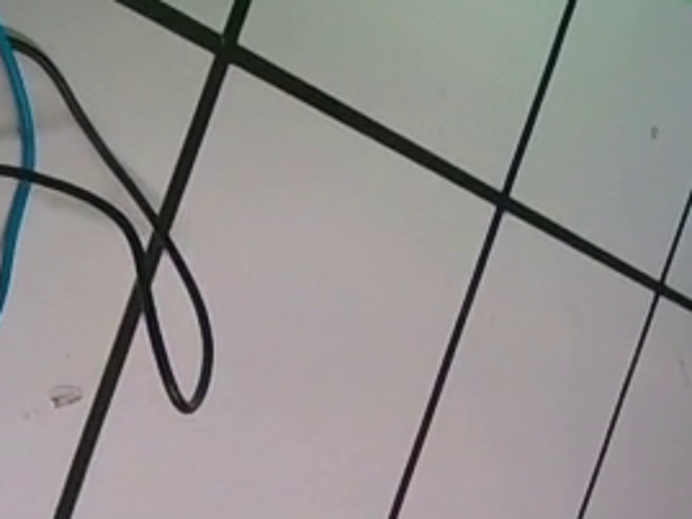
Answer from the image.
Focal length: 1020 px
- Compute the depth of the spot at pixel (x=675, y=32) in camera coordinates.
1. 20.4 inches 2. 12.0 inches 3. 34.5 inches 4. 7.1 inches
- 2.
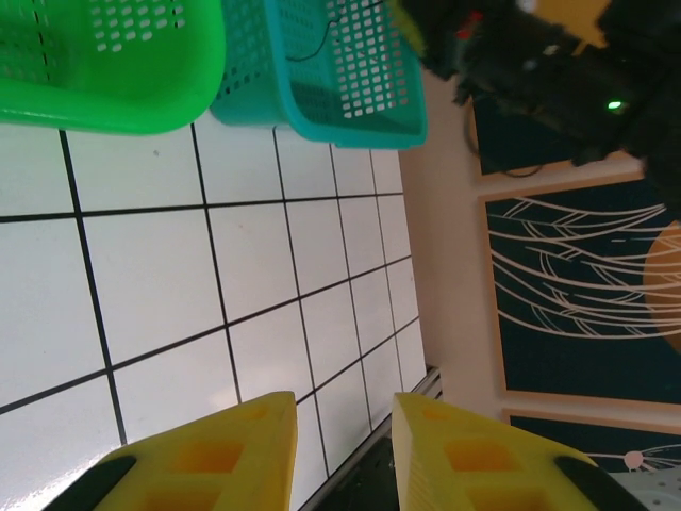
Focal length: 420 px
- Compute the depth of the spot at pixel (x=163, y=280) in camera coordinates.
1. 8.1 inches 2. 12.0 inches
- 2.
